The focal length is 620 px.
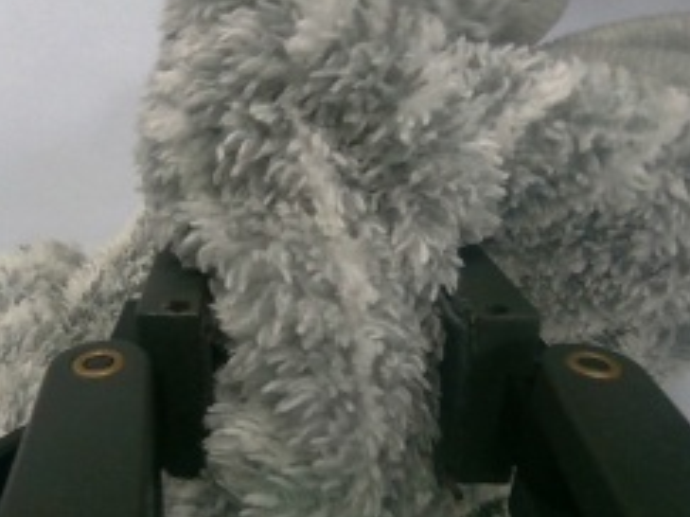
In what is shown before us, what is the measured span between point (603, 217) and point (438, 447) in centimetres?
4.9

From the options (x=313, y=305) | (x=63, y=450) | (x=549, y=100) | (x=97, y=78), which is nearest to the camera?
(x=63, y=450)

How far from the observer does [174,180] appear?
0.302 ft

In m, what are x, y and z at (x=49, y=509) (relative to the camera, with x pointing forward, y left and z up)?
(0.051, 0.026, -0.022)

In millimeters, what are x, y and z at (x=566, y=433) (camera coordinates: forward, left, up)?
(70, -24, -19)

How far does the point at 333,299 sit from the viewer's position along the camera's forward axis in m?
0.083

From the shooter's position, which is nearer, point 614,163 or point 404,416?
point 404,416

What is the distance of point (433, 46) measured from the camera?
0.322 ft

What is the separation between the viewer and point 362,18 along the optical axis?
9.2cm

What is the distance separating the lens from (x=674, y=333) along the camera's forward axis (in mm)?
129

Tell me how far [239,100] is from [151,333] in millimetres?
36

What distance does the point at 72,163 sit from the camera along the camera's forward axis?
0.526 feet

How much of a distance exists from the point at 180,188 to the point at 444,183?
1.56 inches

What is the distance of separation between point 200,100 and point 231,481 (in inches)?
2.14

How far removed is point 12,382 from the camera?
10.4 cm

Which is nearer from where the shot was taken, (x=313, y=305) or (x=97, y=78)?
(x=313, y=305)

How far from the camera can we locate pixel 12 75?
0.168 metres
